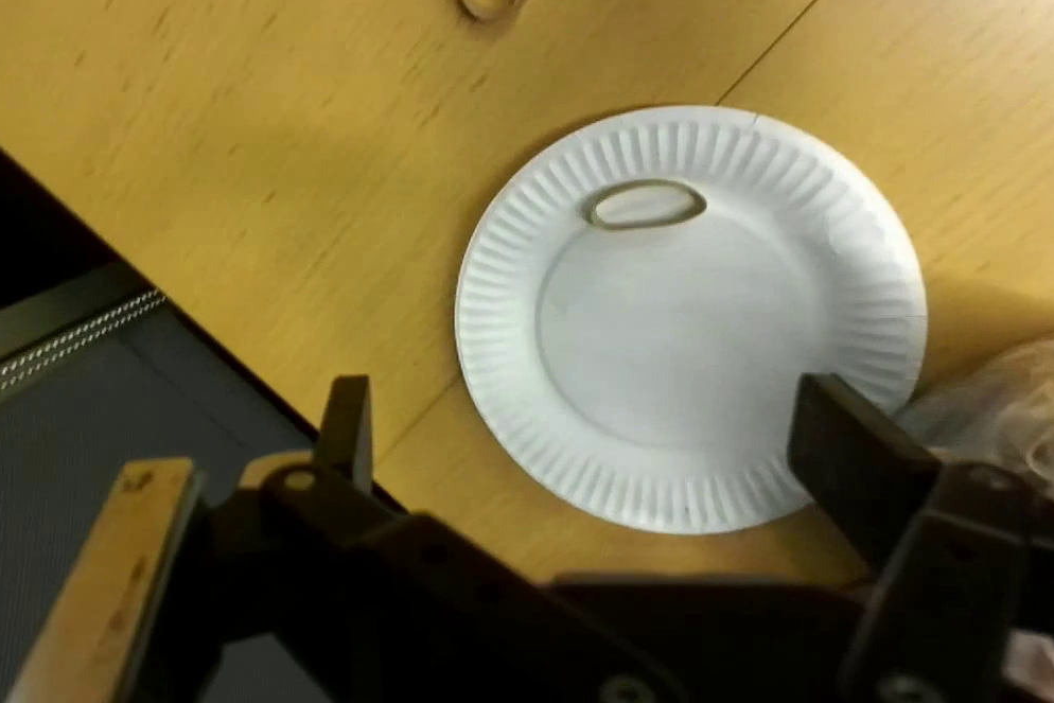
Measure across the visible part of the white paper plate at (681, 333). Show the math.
Real size: about 23.3 cm
Edges: (531, 476), (839, 153)
Size in pixels = sqrt((839 - 531)^2 + (476 - 153)^2) = 446 px
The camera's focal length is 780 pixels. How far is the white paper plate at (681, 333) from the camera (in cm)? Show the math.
Depth = focal length * real size / size in pixels = 780 * 23.3 / 446 = 40.7 cm
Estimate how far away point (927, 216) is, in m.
0.356
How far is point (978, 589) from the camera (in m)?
0.086
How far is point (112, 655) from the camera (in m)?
0.081
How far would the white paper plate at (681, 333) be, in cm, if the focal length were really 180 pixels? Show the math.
Depth = focal length * real size / size in pixels = 180 * 23.3 / 446 = 9.4 cm
